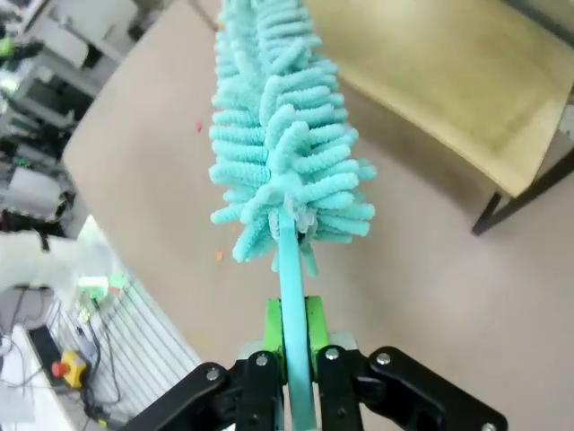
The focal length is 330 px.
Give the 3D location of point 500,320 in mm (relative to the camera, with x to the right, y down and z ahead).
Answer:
(255, 110, 310)

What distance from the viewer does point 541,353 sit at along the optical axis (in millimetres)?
274

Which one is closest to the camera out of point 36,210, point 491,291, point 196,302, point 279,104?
point 279,104

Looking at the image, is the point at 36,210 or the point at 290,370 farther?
the point at 36,210

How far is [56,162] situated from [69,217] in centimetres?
33.1

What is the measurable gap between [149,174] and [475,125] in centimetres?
49.5

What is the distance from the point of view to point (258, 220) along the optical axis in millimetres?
157

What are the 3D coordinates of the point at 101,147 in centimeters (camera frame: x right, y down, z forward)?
(-37.7, -16.3, 60.6)

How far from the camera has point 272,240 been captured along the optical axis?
164mm

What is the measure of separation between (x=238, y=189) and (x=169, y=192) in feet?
1.219

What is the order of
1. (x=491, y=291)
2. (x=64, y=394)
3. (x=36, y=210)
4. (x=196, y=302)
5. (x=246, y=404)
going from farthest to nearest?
(x=36, y=210)
(x=64, y=394)
(x=196, y=302)
(x=491, y=291)
(x=246, y=404)

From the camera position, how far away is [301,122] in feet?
0.461

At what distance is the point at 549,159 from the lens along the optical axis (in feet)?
0.989

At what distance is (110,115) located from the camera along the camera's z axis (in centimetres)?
61.4

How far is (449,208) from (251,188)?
296 mm

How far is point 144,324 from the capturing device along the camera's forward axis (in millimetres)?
595

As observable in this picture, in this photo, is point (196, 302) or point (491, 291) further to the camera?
point (196, 302)

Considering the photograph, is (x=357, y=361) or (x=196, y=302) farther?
(x=196, y=302)

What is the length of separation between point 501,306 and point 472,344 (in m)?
0.056

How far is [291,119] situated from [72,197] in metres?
1.958

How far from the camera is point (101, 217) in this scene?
563 millimetres

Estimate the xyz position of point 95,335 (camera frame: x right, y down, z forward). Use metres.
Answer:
(-0.437, 0.259, 0.656)

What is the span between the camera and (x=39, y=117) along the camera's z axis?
132.0cm
